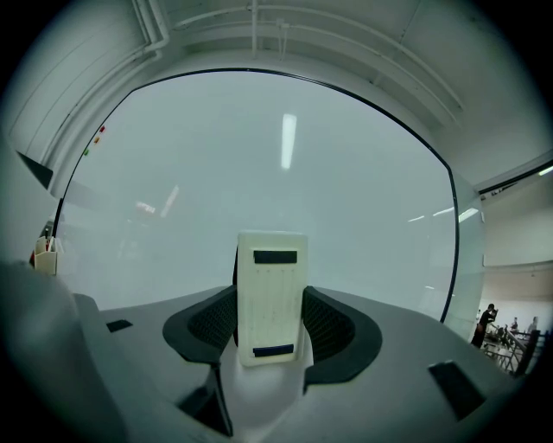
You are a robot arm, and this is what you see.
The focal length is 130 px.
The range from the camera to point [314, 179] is 15.0 cm.
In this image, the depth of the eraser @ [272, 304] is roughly 8.5 cm.
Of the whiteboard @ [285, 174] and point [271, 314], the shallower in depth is point [271, 314].
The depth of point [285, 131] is 16.0 cm.
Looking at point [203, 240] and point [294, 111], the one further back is point [294, 111].
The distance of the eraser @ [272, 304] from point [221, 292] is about 3.7 cm.
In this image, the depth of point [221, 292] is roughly 8.0 cm.
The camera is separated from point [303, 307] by 8.8 cm.
